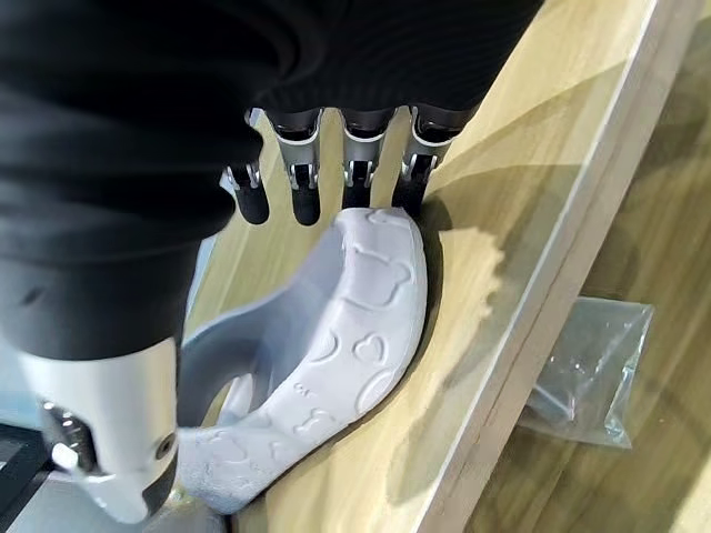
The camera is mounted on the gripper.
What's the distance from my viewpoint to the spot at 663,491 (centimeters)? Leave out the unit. 10.1
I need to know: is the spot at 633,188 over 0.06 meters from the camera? Yes
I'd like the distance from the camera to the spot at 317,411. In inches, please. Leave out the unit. 5.1
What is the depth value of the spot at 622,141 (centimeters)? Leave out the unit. 9.1
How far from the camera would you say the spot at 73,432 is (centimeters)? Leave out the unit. 6.3
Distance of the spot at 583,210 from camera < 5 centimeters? No
